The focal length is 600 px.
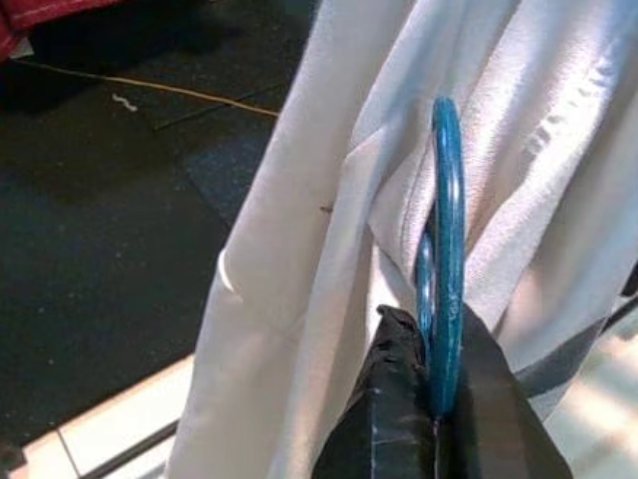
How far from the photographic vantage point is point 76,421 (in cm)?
84.4

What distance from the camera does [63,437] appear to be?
0.831 metres

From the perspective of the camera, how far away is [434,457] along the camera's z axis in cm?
6.7

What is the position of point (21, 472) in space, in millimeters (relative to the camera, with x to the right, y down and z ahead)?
(-400, 314, 800)

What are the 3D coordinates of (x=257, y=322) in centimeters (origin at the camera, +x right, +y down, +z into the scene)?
(-3.3, 4.5, 32.1)

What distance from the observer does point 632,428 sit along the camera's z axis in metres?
0.867

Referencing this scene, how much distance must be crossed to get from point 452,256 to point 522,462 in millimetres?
26

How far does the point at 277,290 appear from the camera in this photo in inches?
11.95

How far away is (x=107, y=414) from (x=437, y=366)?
0.874 m

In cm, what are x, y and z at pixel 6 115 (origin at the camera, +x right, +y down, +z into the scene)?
(-58.4, -23.1, 115.3)

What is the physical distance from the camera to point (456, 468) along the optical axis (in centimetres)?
6.6

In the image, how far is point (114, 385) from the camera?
2.850 feet

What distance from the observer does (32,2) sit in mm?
997

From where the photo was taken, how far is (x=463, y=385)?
7.3 centimetres
